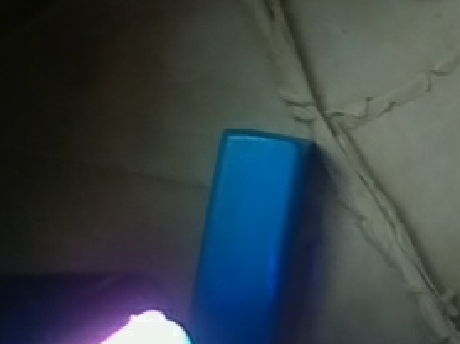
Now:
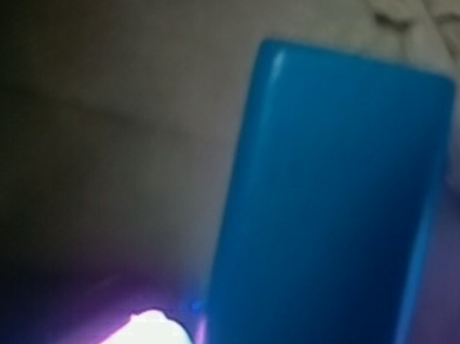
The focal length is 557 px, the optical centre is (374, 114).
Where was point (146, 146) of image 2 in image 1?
[182, 195]
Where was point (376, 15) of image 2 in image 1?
[295, 118]
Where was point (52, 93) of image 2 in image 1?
[129, 171]
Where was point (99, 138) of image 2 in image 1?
[156, 193]
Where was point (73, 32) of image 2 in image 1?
[138, 138]
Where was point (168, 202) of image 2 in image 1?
[195, 224]
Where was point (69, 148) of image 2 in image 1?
[140, 200]
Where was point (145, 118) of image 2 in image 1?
[180, 180]
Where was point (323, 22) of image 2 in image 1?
[270, 122]
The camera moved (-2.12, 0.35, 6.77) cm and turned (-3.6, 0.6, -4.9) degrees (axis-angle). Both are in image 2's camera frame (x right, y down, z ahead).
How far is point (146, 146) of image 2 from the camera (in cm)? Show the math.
In image 1: (182, 195)
Lens distortion: small
Corrected for the turn = (182, 195) rotated by (3.6, -0.6, 4.9) degrees = (172, 143)
Disparity in x = 172 - 146 = 26 px
Pixels from centre = 172 - 374 = -202 px
Depth = (focal length * move right - pixels from centre * move ahead) / disparity = (557 * (-2.12) - (-202) * 6.77) / 26 = (-1180.84 - (-1367.54)) / 26 = 186.7 / 26 = 7.2 cm
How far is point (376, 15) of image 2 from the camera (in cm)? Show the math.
In image 1: (295, 118)
Lens distortion: small
Corrected for the turn = (295, 118) rotated by (3.6, -0.6, 4.9) degrees = (290, 76)
Disparity in x = 290 - 376 = -86 px
Pixels from centre = 290 - 374 = -84 px
Depth = (focal length * move right - pixels from centre * move ahead) / disparity = (557 * (-2.12) - (-84) * 6.77) / (-86) = (-1180.84 - (-568.68)) / (-86) = -612.16 / (-86) = 7.1 cm
